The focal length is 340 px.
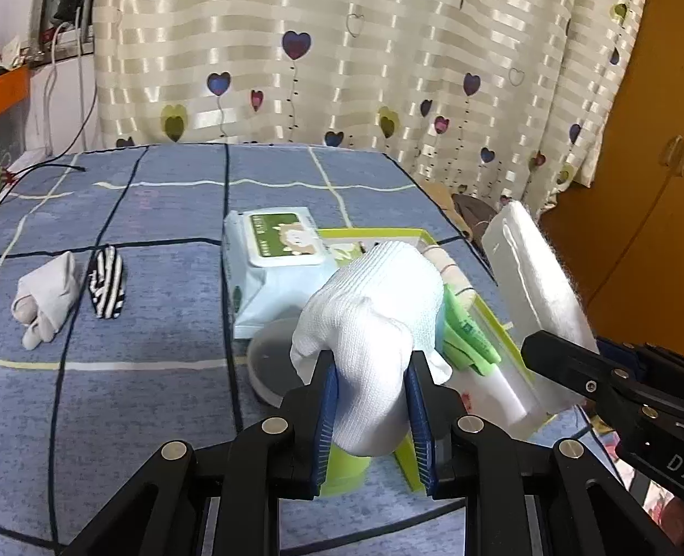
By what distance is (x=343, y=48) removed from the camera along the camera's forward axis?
0.504 m

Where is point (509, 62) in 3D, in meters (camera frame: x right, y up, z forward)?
(0.381, 0.506, 0.596)

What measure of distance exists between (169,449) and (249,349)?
0.129m

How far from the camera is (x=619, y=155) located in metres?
0.611

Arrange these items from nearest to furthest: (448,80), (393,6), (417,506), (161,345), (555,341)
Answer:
(555,341) → (417,506) → (161,345) → (393,6) → (448,80)

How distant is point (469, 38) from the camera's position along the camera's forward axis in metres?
0.544

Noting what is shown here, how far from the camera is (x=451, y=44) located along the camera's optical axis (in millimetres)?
533

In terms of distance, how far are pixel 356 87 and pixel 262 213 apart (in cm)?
42.0

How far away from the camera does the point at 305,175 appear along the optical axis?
19.25 inches

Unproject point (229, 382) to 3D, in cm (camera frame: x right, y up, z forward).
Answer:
(-8.2, -7.5, 22.6)

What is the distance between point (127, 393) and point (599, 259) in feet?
3.290

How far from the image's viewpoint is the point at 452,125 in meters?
0.707

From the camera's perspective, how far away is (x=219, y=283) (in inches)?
11.57

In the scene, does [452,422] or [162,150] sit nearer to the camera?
[452,422]

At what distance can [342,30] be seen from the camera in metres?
0.476

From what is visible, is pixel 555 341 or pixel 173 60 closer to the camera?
pixel 555 341

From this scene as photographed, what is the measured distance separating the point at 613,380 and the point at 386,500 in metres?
0.155

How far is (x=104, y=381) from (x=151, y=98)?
0.482m

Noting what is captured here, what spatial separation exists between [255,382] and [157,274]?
6.85 inches

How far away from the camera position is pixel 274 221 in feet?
0.933

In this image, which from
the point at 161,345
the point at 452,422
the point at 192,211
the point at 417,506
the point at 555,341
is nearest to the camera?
the point at 452,422

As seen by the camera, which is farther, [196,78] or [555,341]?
[196,78]

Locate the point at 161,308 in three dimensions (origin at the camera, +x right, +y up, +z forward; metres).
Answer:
(-0.155, -0.026, 0.259)
